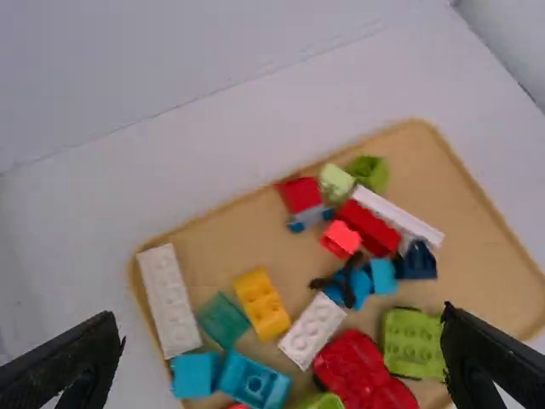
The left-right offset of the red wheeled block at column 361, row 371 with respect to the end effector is 70mm to the right.
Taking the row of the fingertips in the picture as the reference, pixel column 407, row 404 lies below it.
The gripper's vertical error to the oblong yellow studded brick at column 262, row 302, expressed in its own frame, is 136mm down.
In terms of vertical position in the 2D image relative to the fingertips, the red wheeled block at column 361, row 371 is further down.
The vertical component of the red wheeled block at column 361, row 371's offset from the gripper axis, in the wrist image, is 180mm down.
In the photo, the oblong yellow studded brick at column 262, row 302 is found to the left of the gripper.
